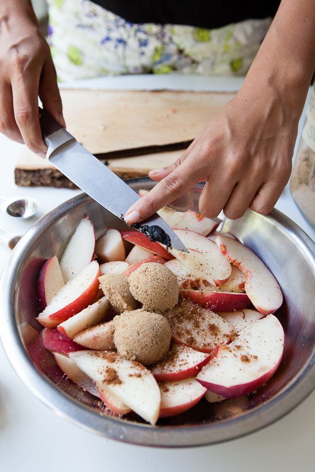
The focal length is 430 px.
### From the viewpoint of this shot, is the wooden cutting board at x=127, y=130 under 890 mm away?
yes

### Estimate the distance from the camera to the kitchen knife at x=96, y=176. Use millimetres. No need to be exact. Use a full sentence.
The kitchen knife at x=96, y=176 has a depth from the camera of 376 mm.

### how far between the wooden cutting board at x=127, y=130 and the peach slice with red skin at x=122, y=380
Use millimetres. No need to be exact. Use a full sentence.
Between the wooden cutting board at x=127, y=130 and the peach slice with red skin at x=122, y=380, the distance is 364 mm.

